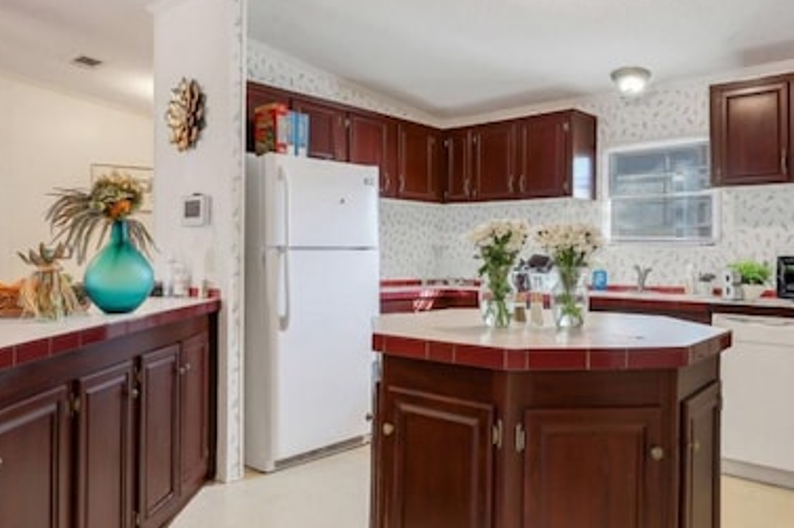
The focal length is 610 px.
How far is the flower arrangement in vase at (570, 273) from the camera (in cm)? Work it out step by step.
Opposite edges: (557, 224), (580, 327)
Actual size ≈ 33.6 cm
Size in pixels = √((580 − 557)² + (327 − 224)²) = 106 px
Depth = focal length × actual size / size in pixels = 610 × 33.6 / 106 = 193.4 cm
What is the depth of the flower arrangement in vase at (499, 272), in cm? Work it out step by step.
Opposite edges: (512, 220), (490, 326)
Actual size ≈ 34.8 cm
Size in pixels = √((512 − 490)² + (326 − 220)²) = 108 px
Depth = focal length × actual size / size in pixels = 610 × 34.8 / 108 = 196.6 cm
